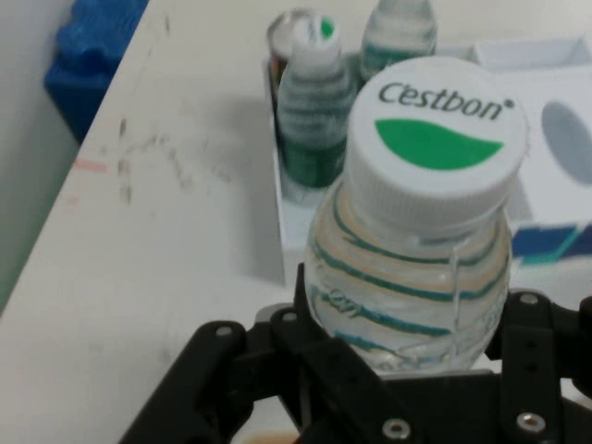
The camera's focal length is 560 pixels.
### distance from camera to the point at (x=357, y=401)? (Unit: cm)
~10.1 cm

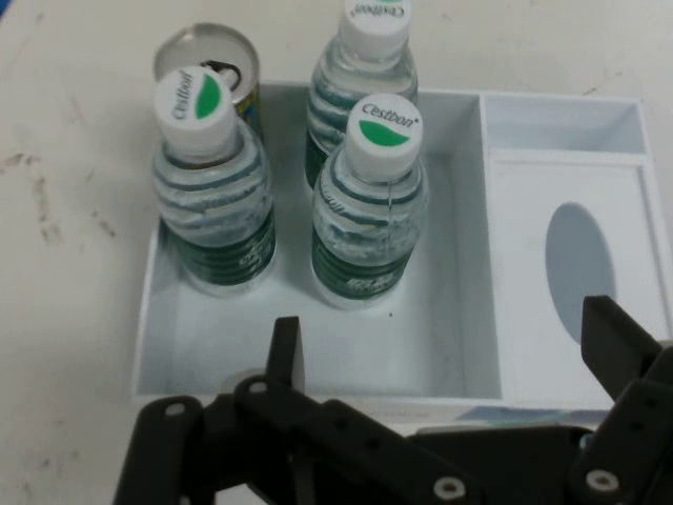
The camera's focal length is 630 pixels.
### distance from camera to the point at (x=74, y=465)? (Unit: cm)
~38.1 cm

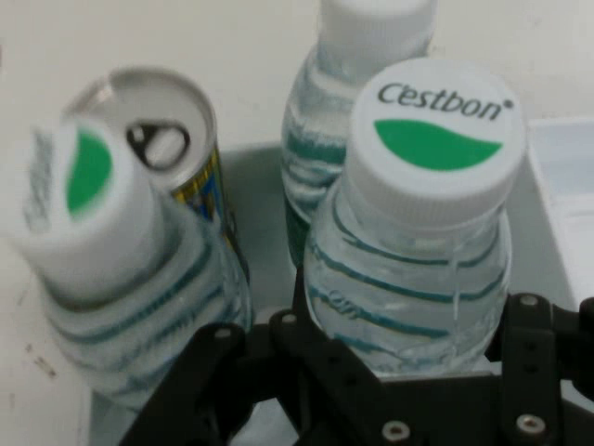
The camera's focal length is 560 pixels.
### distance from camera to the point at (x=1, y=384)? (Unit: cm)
~28.9 cm

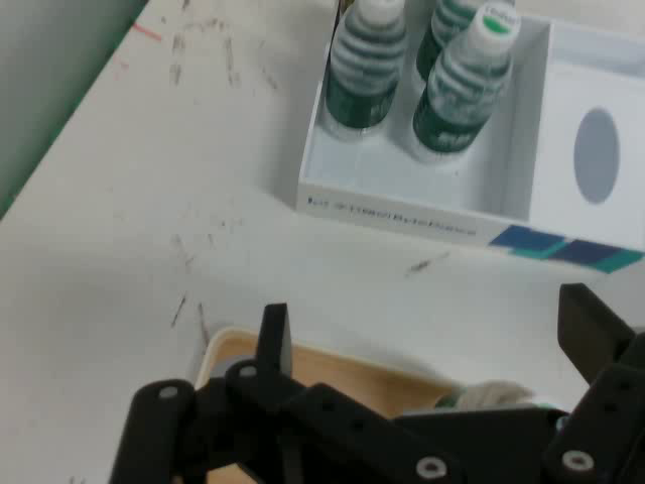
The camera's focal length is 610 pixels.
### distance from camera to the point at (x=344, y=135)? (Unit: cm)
~57.2 cm

